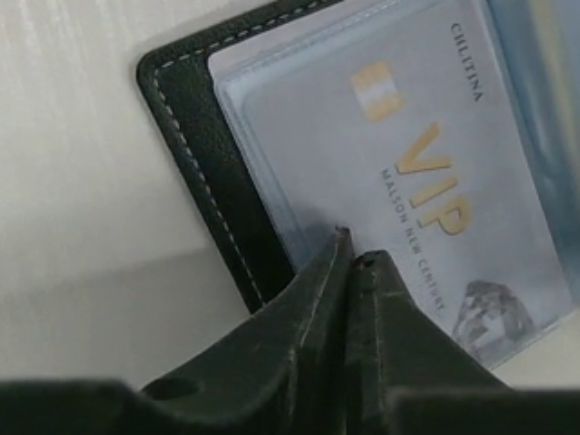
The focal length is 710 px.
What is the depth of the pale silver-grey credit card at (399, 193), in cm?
16.2
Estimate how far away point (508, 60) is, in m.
0.161
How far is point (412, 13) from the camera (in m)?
0.153
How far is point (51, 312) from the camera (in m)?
0.139
